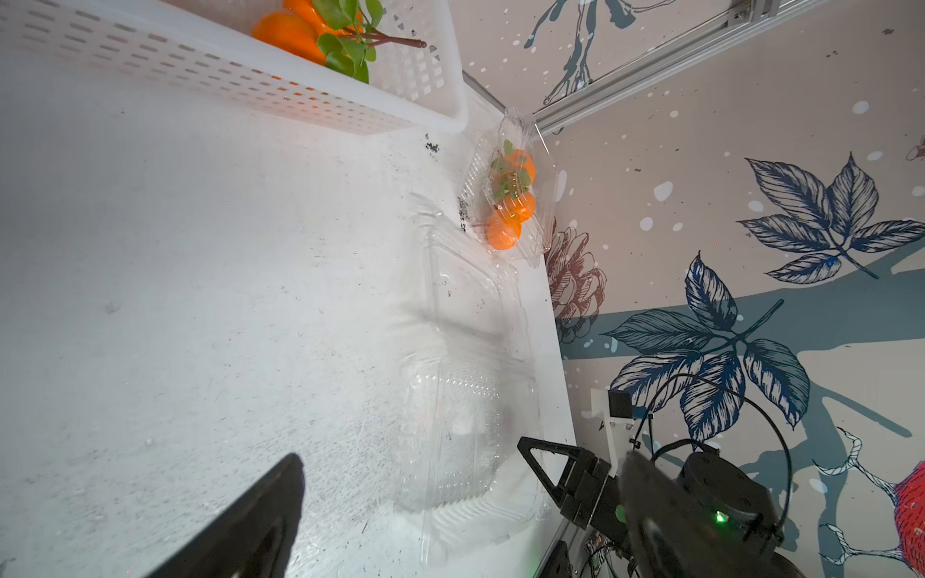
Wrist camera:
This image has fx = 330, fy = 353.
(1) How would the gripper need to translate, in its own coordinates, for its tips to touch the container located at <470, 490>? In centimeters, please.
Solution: Relative to the jaws and in their own frame, the container located at <470, 490> is 1.1cm to the right, 28.4cm down and 17.2cm forward.
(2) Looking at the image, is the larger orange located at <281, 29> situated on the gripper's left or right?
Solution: With respect to the fingers, the larger orange located at <281, 29> is located on the left.
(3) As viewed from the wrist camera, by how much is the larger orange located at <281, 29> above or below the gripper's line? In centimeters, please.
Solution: In tool coordinates, the vertical delta from the gripper's pointing axis to the larger orange located at <281, 29> is 13.2cm up.
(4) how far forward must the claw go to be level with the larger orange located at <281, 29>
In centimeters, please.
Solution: Ignoring sideways offset, the larger orange located at <281, 29> is ahead of the fingertips along the tool axis by 20.4cm.
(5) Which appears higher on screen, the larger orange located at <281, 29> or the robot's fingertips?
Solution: The larger orange located at <281, 29> is higher in the picture.
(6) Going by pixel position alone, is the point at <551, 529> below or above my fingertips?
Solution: The point at <551, 529> appears below the fingertips in the picture.
